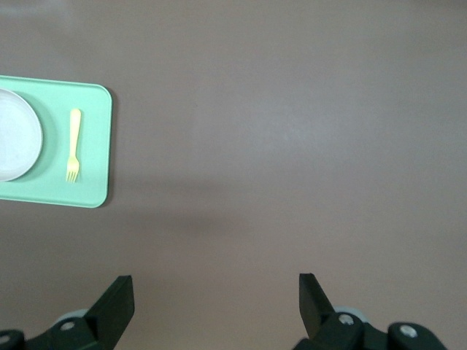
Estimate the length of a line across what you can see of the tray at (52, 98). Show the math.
Physical size ≈ 26.9 cm
Opposite edges: (50, 204), (56, 80)
Apparent size = √((56 - 50)² + (204 - 80)²) = 124 px
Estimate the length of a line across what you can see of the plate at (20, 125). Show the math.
Physical size ≈ 16.8 cm
Opposite edges: (21, 97), (21, 176)
Apparent size = 176 - 97 = 79 px
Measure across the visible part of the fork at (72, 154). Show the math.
Physical size ≈ 16.0 cm
Opposite edges: (71, 182), (76, 109)
Apparent size = √((76 - 71)² + (182 - 109)²) = 73 px
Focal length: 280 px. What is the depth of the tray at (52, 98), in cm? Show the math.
Depth = focal length · physical size / apparent size = 280 · 26.9 / 124 = 60.7 cm
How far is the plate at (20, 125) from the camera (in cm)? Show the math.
Depth = focal length · physical size / apparent size = 280 · 16.8 / 79 = 59.5 cm
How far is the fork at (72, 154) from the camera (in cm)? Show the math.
Depth = focal length · physical size / apparent size = 280 · 16.0 / 73 = 61.4 cm
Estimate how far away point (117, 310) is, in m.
0.129
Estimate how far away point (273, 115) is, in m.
0.596
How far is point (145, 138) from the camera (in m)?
0.607
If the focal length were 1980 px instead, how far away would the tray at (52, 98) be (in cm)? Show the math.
Depth = focal length · physical size / apparent size = 1980 · 26.9 / 124 = 429.5 cm
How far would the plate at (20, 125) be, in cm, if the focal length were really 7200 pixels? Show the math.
Depth = focal length · physical size / apparent size = 7200 · 16.8 / 79 = 1531.1 cm
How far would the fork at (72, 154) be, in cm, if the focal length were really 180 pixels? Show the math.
Depth = focal length · physical size / apparent size = 180 · 16.0 / 73 = 39.5 cm
